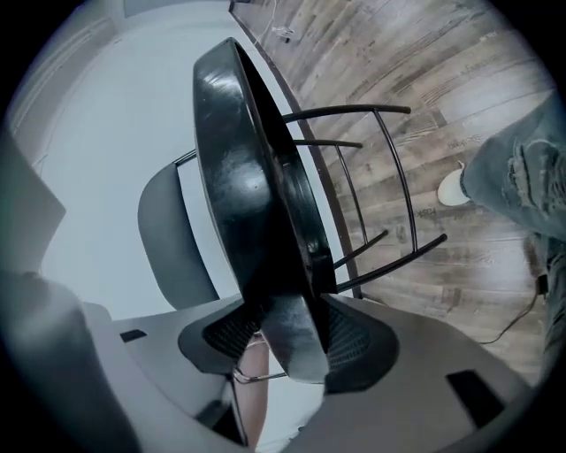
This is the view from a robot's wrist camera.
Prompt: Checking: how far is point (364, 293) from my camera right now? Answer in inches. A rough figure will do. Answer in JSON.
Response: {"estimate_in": 30}

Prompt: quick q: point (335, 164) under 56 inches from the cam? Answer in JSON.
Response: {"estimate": true}

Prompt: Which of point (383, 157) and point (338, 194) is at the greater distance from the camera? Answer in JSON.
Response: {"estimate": "point (338, 194)"}

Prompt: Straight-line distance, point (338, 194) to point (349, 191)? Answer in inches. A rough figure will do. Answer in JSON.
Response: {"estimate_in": 3}

